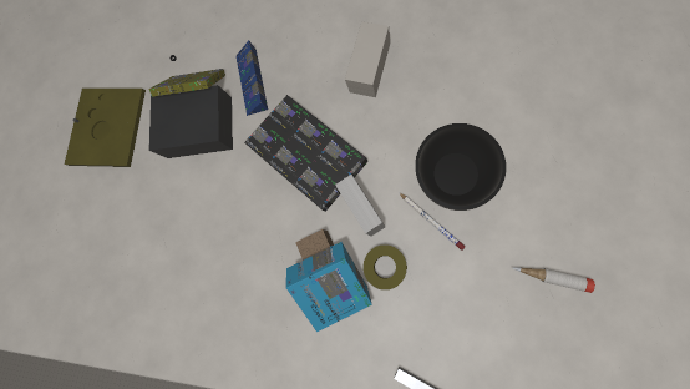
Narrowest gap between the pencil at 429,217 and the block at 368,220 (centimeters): 4.5
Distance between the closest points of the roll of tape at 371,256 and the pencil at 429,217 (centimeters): 6.1
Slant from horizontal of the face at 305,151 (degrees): 0
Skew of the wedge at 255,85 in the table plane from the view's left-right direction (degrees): 76
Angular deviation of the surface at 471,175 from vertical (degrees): 88
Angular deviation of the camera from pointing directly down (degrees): 14
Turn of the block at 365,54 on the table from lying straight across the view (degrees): 75
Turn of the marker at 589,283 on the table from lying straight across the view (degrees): 14
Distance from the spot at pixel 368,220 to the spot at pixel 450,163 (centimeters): 16.3
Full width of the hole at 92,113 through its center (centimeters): 1.9
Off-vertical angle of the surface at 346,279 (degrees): 51
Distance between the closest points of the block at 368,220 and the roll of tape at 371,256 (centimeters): 1.8
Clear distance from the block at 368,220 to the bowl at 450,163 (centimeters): 7.2
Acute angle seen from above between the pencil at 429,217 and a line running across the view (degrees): 43
